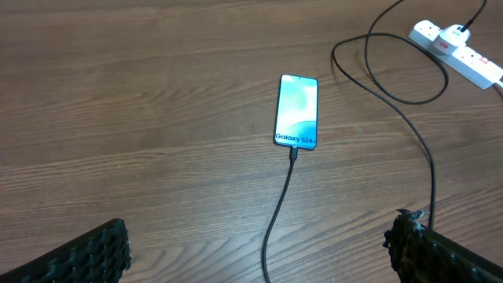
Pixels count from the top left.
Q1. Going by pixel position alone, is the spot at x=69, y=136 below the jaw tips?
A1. No.

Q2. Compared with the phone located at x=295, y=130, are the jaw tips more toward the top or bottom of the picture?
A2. The jaw tips are nearer the bottom of the picture than the phone located at x=295, y=130.

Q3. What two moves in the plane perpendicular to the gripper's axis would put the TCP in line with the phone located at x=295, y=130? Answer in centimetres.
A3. Shift 7.8 centimetres to the right and 11.0 centimetres down.

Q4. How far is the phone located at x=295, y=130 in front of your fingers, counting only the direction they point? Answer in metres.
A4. Roughly 0.349 metres.

